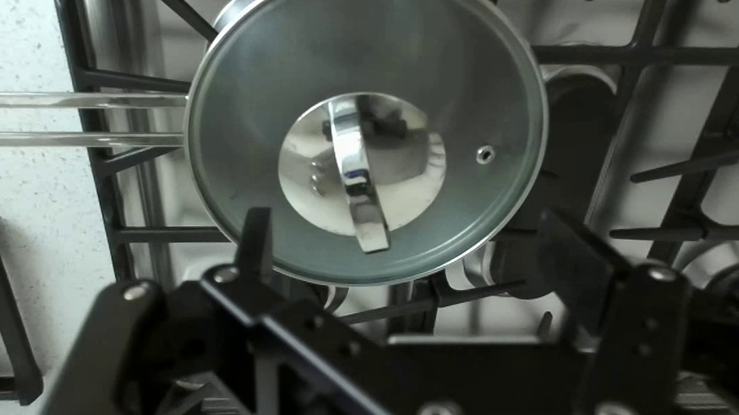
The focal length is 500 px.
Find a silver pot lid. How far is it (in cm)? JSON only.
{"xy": [368, 56], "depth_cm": 20.9}
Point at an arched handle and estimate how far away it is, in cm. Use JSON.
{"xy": [344, 114], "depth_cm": 21.1}
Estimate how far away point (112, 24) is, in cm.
36.3
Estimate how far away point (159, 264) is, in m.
0.47
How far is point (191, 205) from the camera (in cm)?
45.1
